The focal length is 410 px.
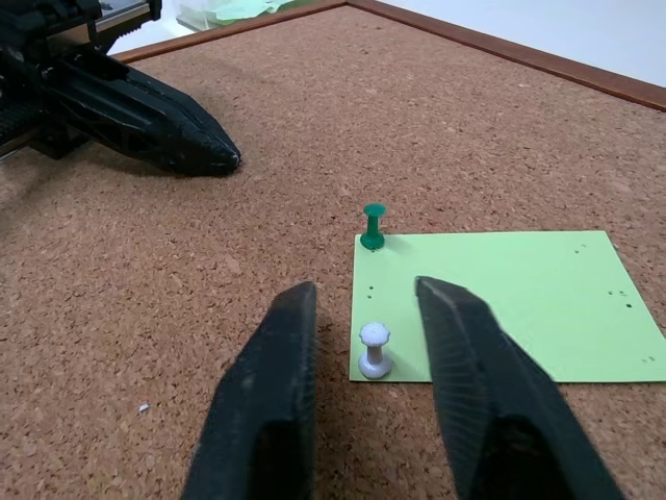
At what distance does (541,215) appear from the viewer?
13.4 centimetres

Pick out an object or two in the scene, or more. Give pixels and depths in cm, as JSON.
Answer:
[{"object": "dark green pushpin", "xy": [373, 224], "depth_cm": 12.4}, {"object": "white pushpin", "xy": [376, 349], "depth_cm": 9.2}, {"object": "green note", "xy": [501, 301], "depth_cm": 11.1}]

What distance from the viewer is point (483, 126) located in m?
0.18

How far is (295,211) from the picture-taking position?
0.14 m

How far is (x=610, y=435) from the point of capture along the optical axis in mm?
86

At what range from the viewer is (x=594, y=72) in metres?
0.20

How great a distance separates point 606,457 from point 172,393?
9.5 cm

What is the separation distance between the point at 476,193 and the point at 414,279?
4.8cm

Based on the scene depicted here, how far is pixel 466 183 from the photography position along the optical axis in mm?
148

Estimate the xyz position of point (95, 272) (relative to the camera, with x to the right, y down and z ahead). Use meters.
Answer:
(-0.073, 0.007, 0.129)

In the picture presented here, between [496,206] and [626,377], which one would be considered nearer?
[626,377]

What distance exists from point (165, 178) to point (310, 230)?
6.9 cm

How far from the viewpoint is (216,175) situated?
16.3cm

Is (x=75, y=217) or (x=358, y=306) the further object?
(x=75, y=217)

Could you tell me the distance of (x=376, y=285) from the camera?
0.386ft

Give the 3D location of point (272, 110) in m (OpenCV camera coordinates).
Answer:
(-0.027, -0.068, 0.199)

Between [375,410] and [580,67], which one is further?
[580,67]

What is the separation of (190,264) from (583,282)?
0.12 meters
